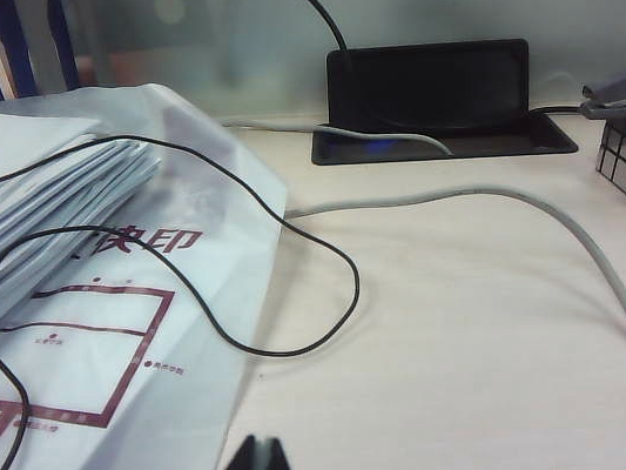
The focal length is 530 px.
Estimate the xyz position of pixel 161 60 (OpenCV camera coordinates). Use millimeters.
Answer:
(-179, -207, 634)

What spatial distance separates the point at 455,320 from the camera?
332mm

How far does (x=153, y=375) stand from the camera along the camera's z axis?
0.278m

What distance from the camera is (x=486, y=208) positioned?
1.454 feet

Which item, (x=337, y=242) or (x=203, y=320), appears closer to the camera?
(x=203, y=320)

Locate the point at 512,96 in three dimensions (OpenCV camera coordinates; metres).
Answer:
(0.225, -0.155, 0.601)

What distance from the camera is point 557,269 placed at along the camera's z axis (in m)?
0.368

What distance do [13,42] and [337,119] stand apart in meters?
0.329

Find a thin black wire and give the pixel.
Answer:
(282, 338)

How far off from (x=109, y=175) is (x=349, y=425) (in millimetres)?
242

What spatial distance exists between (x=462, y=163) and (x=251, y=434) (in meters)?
0.348

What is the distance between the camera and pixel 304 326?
33.6cm

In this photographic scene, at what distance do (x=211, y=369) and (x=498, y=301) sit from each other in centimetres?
18.5

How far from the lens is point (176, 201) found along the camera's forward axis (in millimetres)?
416

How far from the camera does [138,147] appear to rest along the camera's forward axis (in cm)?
40.4

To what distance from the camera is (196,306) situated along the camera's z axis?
12.61 inches

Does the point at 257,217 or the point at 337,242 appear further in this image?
the point at 337,242

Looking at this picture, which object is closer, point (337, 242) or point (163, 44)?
point (337, 242)

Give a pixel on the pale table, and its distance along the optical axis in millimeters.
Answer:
(457, 396), 283 millimeters
